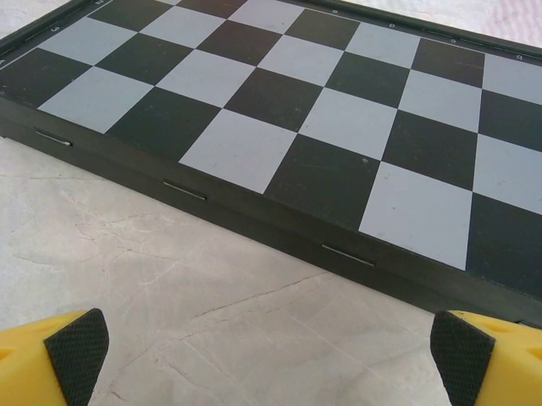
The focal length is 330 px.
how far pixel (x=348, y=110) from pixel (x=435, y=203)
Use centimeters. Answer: 6.3 centimeters
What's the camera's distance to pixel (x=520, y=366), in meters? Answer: 0.062 meters
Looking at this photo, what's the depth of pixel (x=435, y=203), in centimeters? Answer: 13.6 centimeters
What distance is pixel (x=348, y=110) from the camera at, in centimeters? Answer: 16.7 centimeters
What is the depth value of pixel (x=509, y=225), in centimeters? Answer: 13.1 centimeters
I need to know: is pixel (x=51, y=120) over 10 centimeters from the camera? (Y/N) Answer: Y
